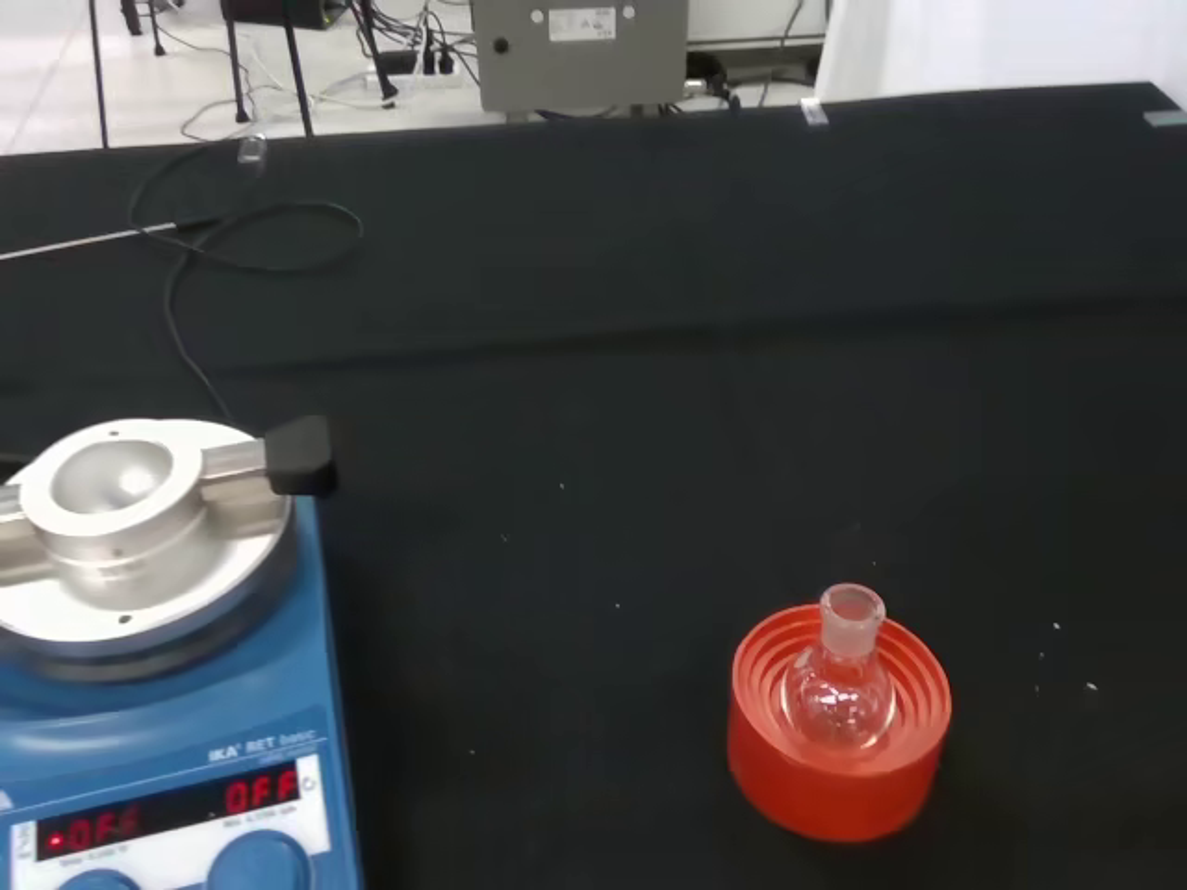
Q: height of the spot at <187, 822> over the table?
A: 5.7 cm
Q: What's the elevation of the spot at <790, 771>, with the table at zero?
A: 4.1 cm
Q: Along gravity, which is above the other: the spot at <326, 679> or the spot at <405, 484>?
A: The spot at <326, 679>
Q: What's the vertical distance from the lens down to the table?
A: 46.3 cm
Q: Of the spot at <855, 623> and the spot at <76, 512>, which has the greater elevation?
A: The spot at <76, 512>
